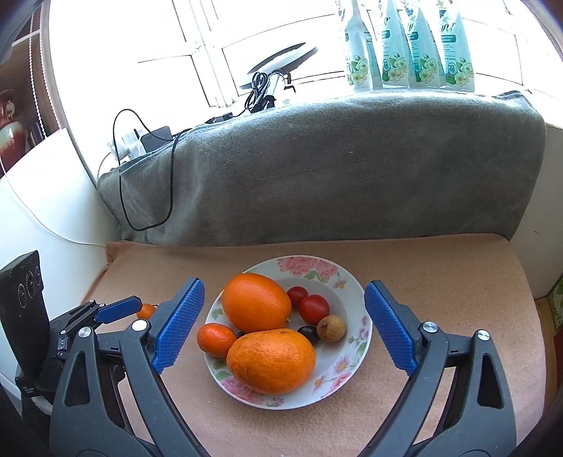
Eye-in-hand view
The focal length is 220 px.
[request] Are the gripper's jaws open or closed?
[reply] The gripper's jaws are open.
[request] the depth at the grey blanket-covered ledge at [334, 169]? Roughly is fine. Answer in a sentence.
[reply] The camera is 213 millimetres from the grey blanket-covered ledge at [334, 169].
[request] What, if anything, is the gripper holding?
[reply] The gripper is not holding anything.
[request] Quick one: depth of the floral plate at [347, 281]? Roughly is fine. Tell me briefly.
[reply] Roughly 216 millimetres.
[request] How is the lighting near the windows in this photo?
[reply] Very bright and overexposed
